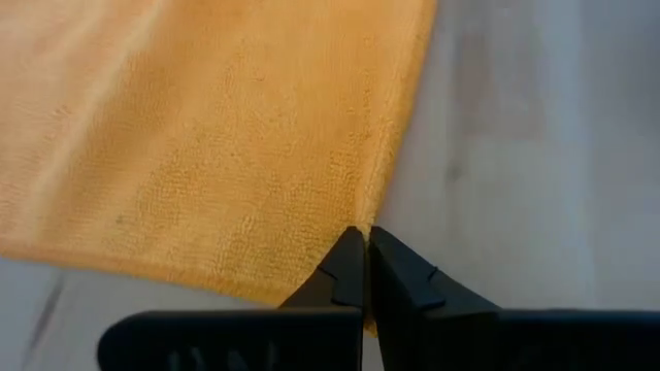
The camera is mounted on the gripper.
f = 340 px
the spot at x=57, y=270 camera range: 12.1 centimeters
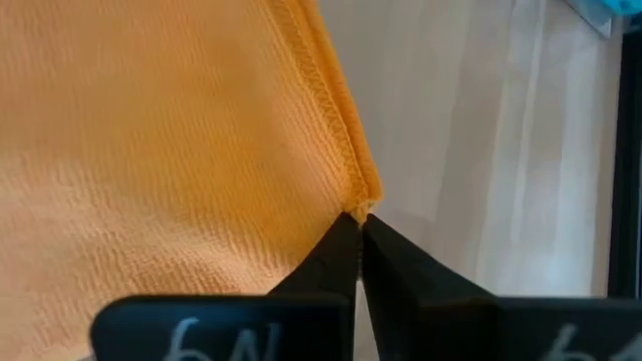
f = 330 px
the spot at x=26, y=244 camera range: 11.6 centimeters
